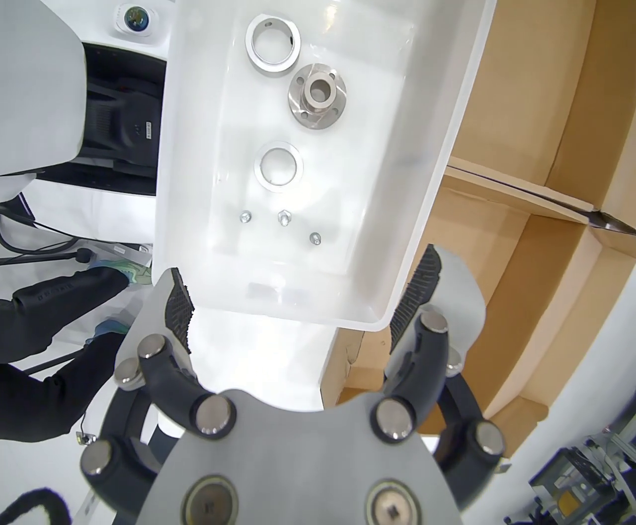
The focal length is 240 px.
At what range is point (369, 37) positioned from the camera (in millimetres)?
218

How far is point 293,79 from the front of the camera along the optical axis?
0.219 metres

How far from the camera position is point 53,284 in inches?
24.20

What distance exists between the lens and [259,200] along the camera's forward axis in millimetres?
261

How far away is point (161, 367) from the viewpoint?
0.071m

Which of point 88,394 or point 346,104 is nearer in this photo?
point 346,104

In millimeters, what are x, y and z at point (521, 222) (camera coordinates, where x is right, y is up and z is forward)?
(283, 39, 290)

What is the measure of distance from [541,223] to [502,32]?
0.718 feet

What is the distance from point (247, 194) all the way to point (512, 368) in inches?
15.32

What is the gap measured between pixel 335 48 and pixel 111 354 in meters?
1.070

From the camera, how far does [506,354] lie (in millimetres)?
290

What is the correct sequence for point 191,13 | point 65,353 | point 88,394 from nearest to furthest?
point 191,13 < point 88,394 < point 65,353

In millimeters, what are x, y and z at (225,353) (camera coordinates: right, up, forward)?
(-106, -136, 321)

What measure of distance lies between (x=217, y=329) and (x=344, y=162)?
0.832 feet

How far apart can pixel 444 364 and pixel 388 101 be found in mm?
254

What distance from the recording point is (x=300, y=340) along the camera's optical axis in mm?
320

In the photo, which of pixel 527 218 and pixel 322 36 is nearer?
pixel 322 36

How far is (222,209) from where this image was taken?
0.858 ft

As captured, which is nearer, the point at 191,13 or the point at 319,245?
the point at 191,13

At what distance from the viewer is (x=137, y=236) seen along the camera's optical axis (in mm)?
626

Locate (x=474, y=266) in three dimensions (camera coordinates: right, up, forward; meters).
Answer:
(0.226, -0.018, 0.304)

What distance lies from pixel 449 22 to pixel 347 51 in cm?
9.0

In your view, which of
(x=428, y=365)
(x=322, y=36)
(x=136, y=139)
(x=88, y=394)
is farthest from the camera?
(x=88, y=394)
